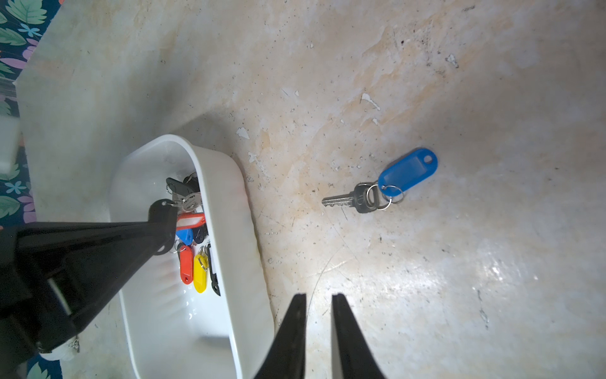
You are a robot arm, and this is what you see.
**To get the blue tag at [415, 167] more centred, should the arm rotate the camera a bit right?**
yes

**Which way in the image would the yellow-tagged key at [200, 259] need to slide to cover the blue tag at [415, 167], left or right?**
right

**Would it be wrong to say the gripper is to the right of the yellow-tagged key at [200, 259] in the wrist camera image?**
no

